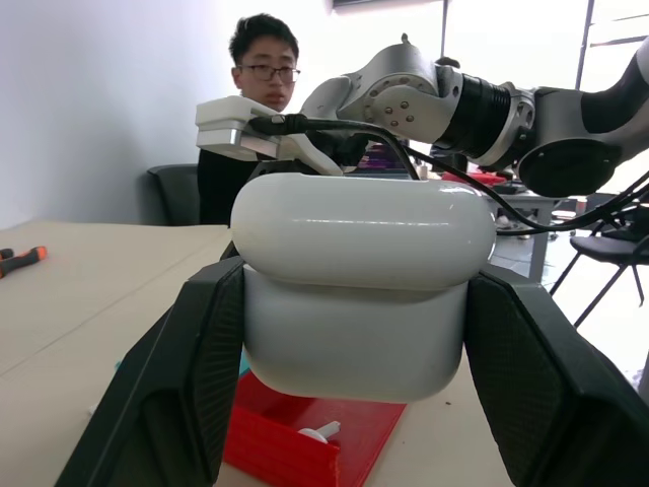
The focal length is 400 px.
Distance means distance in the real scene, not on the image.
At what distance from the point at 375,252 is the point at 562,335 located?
3.4 cm

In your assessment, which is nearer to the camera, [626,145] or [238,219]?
[238,219]

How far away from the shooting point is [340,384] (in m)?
0.090

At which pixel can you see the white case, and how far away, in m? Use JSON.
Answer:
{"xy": [360, 294], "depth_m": 0.085}

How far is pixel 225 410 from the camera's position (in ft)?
0.251

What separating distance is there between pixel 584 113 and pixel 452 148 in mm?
92

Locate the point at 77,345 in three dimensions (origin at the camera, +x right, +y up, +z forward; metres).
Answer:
(-0.214, -0.087, 0.347)

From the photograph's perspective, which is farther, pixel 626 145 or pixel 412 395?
pixel 626 145

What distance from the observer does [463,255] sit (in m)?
0.077

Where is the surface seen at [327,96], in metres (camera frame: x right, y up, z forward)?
(0.003, 0.105, 0.281)

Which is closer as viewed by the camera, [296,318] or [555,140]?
[296,318]

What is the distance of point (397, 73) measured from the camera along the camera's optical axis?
0.859 feet

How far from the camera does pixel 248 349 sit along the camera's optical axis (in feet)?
0.299

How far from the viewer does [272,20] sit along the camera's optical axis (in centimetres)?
91.1

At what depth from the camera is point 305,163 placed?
266 mm

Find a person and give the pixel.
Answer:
[215,188]

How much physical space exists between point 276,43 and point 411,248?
964 millimetres

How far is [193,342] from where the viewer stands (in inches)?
2.56

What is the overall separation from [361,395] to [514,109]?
267 millimetres
